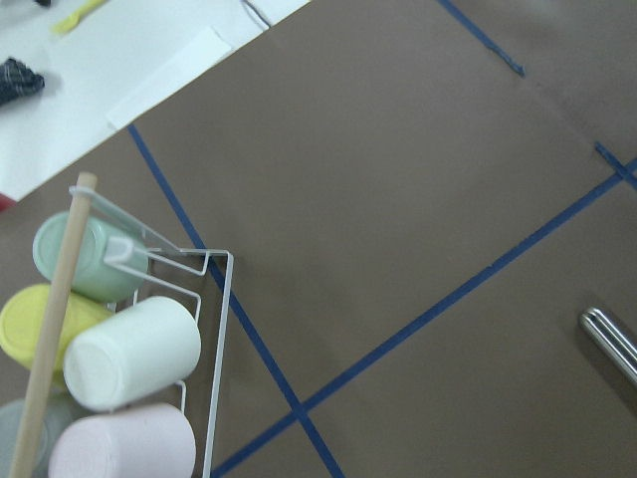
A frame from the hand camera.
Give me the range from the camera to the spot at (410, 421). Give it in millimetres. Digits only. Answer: 427
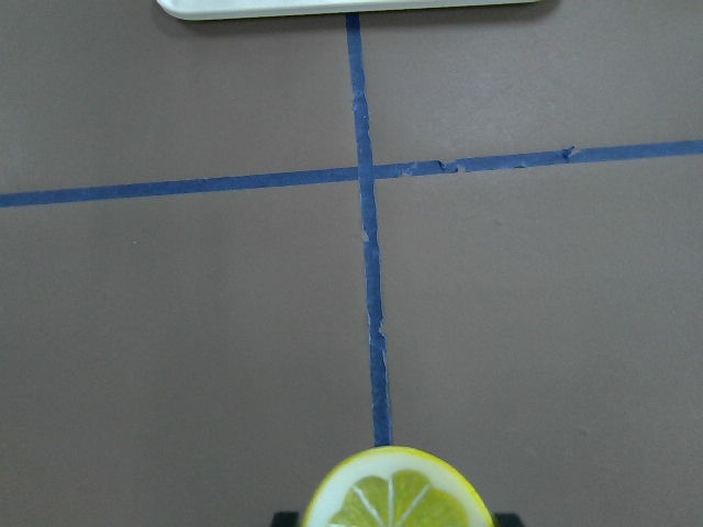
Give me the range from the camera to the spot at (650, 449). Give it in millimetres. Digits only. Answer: 267
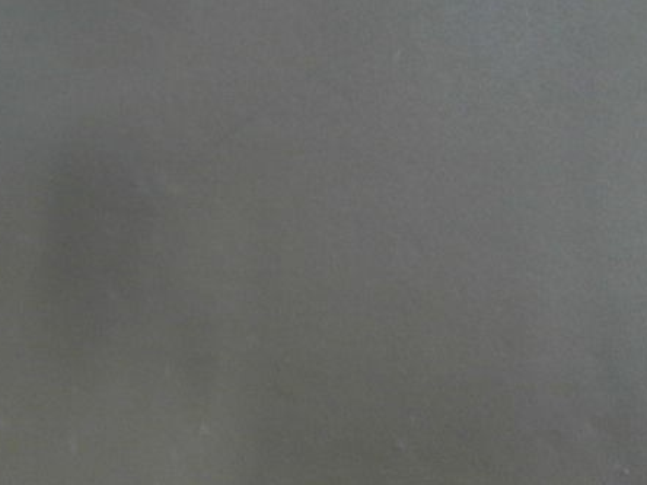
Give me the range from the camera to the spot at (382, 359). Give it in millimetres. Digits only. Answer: 238
